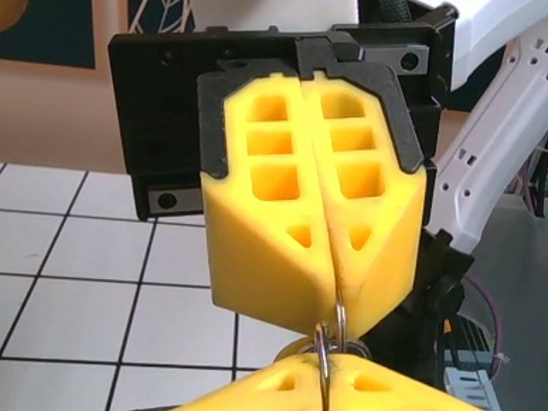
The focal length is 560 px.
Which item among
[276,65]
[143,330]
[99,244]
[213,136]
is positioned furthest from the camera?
[99,244]

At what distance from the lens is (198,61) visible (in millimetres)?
158

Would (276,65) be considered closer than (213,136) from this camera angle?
No

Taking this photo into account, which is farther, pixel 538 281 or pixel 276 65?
pixel 538 281

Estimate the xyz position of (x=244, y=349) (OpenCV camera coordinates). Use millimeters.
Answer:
(-27, 133, 530)

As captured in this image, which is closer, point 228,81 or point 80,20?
point 228,81

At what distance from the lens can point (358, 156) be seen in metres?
0.126

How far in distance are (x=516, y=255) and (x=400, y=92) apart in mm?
616

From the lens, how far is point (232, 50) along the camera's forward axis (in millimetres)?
158

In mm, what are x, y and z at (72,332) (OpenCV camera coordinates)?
(-182, 115, 526)

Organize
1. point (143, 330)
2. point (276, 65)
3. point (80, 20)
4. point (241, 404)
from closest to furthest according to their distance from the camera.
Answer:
point (241, 404) → point (276, 65) → point (143, 330) → point (80, 20)

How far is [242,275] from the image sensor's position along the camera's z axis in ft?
0.397

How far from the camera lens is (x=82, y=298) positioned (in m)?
0.559

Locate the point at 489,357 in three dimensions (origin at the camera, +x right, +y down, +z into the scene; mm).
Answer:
(213, 150, 545)

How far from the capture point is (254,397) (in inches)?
3.03

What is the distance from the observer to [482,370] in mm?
536

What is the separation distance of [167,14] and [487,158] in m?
0.441

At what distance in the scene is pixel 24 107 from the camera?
752 mm

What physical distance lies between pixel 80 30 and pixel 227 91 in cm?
63.3

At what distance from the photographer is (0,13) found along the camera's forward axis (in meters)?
0.686

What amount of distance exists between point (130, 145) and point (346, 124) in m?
0.071

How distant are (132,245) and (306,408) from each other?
1.896 feet

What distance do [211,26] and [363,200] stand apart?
85 millimetres
